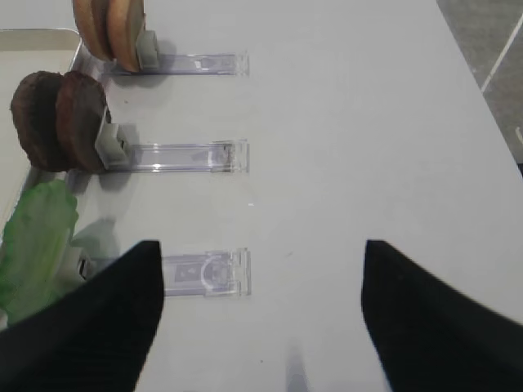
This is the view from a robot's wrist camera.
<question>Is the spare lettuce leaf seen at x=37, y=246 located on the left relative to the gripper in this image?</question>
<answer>Yes</answer>
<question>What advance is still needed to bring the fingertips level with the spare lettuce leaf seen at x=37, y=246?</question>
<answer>12.9 centimeters</answer>
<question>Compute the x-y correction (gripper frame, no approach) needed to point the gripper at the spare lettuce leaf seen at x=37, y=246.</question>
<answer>Left 14.9 centimeters; down 6.9 centimeters</answer>
